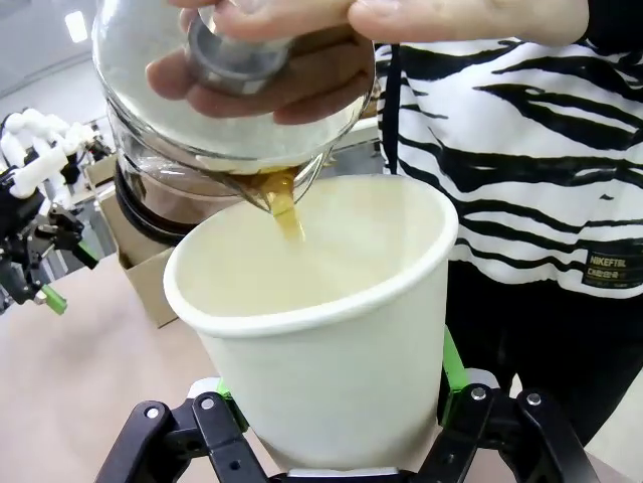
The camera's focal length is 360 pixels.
lens-to-point at x=352, y=446 distance: 3.5in
Distance (the point at x=387, y=384, the point at x=11, y=325): 31.0in
more remote of the point at x=370, y=420 and the point at x=181, y=367: The point at x=181, y=367
the point at x=32, y=63 → the point at x=352, y=446 length: 238.7in
